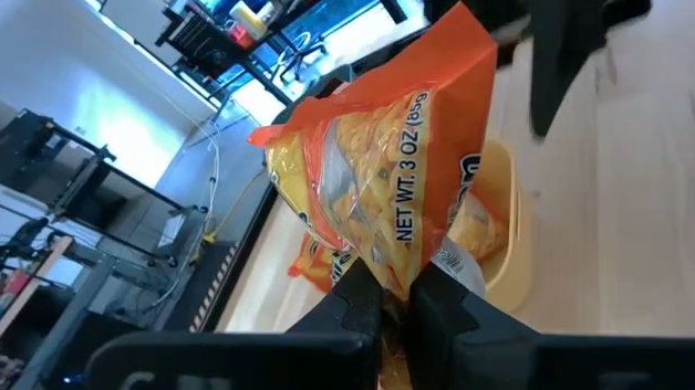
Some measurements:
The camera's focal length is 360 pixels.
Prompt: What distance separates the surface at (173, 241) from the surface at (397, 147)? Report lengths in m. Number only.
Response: 3.55

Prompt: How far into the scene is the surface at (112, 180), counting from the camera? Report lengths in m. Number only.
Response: 3.55

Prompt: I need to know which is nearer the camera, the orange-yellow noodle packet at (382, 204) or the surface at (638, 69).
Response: orange-yellow noodle packet at (382, 204)

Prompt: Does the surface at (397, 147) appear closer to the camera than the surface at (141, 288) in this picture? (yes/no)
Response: Yes.

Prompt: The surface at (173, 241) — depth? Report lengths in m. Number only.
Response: 3.23

